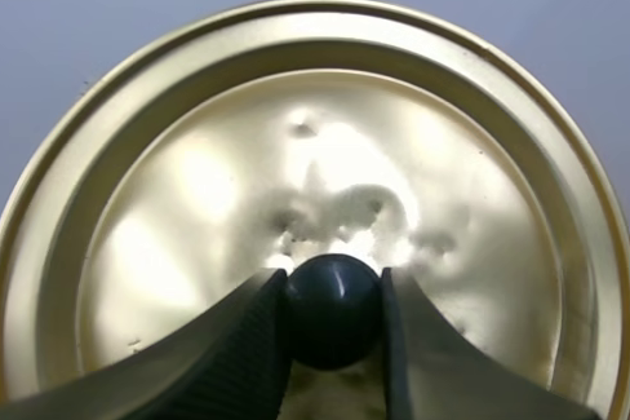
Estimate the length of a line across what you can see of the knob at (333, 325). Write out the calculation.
Actual span ≈ 2.7 cm
Opposite edges: (330, 253), (336, 368)
Span in pixels = √((336 - 330)² + (368 - 253)²) = 115 px
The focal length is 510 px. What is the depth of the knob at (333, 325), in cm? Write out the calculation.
Depth = focal length × actual span / span in pixels = 510 × 2.7 / 115 = 12.0 cm
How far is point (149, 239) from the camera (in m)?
0.14
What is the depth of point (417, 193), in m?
0.15
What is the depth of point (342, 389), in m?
0.13
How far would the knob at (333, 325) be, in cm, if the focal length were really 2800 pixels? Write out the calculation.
Depth = focal length × actual span / span in pixels = 2800 × 2.7 / 115 = 65.7 cm
